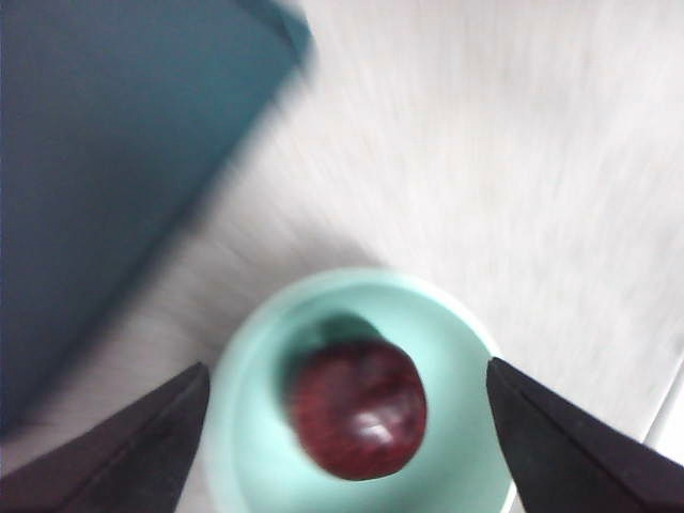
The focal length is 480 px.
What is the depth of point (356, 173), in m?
0.262
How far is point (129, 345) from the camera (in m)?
0.233
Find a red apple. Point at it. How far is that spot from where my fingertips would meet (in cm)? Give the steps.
Where the fingertips would meet: at (353, 373), depth ≈ 12.3 cm
Red apple: at (357, 405), depth ≈ 18.3 cm
Ahead = object depth - fingertip depth = 18.3 - 12.3 = 6.0 cm
Right of the fingertips ≈ 0.2 cm
Down from the fingertips ≈ 2.6 cm
Distance = √(ahead² + right² + down²) = √(6.0² + 0.2² + 2.6²) = 6.5 cm
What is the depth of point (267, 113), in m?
0.257
